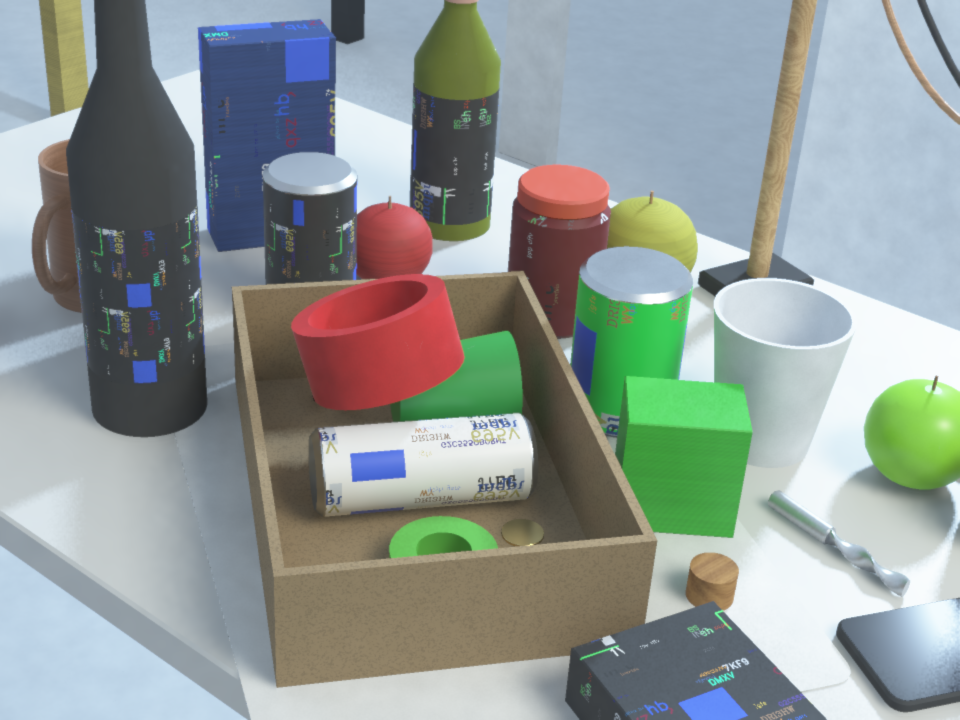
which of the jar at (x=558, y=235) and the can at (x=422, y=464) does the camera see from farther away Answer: Of the jar at (x=558, y=235) and the can at (x=422, y=464), the camera is farther from the jar.
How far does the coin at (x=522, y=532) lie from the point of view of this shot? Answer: The estimated depth of the coin at (x=522, y=532) from the camera is 881 millimeters.
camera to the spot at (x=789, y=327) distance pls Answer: The spot at (x=789, y=327) appears at a camera distance of 984 millimeters.
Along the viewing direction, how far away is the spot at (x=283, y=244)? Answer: Measured from the camera, the spot at (x=283, y=244) is 1027 millimeters away.
